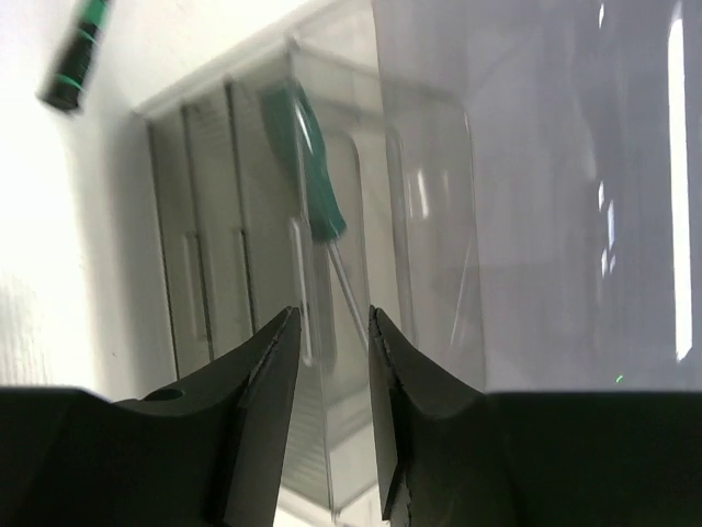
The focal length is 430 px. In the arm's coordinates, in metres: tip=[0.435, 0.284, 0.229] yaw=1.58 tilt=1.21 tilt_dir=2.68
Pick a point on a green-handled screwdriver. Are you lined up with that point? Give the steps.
Green-handled screwdriver: pixel (67, 81)
Going straight down, the gripper lands at: (97, 312)
Offset right in the image ≈ -0.033 m
Offset up in the image ≈ 0.139 m
Image right, in the arm's axes = (cos(yaw), sin(yaw)) = (cos(1.58), sin(1.58)) = (-0.009, 1.000)
Image up, in the arm's axes = (-sin(yaw), cos(yaw)) = (-1.000, -0.009)
Move = offset right × image right + offset up × image up = -0.033 × (-0.009, 1.000) + 0.139 × (-1.000, -0.009) = (-0.139, -0.034) m
Goal = tip + move = (0.435, 0.284) + (-0.139, -0.034) = (0.296, 0.250) m
Distance to move = √((-0.139)² + (-0.034)²) = 0.143 m
Lined up (within 0.02 m)? 0.143 ≥ 0.02, so no
